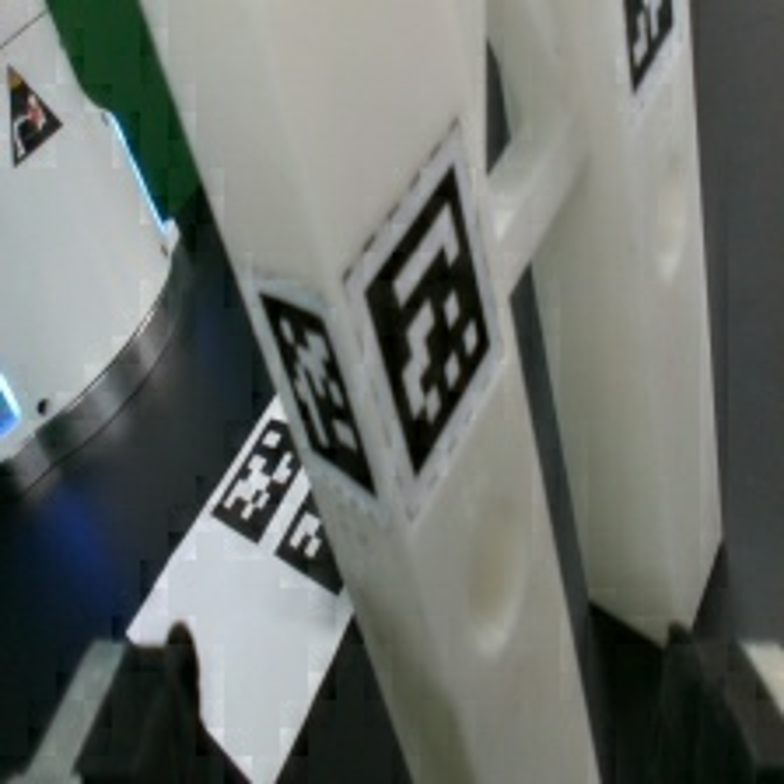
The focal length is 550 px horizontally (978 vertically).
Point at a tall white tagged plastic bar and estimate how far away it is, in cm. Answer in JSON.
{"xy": [621, 288], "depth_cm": 13.1}
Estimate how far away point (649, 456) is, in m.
0.143
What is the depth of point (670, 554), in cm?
15.1
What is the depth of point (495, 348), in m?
0.095
